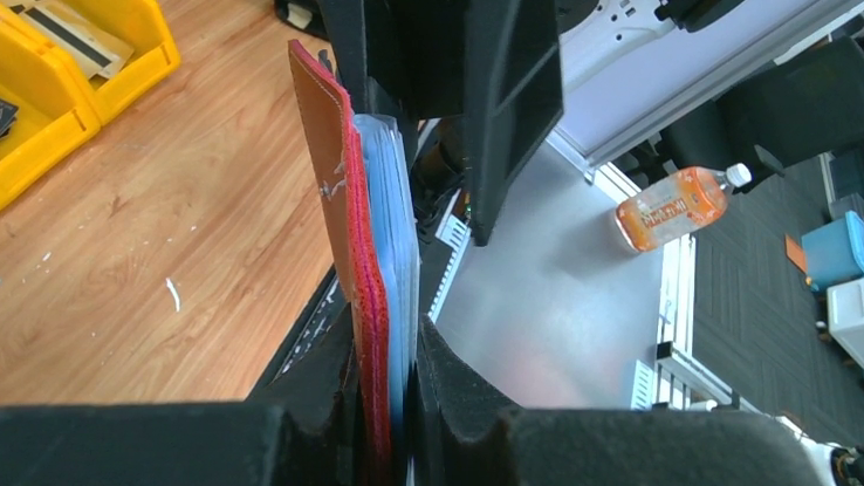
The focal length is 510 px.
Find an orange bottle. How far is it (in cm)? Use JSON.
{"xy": [680, 204], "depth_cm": 78.6}
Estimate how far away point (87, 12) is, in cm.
51.4
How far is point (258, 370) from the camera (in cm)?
48.0
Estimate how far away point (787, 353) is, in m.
2.80
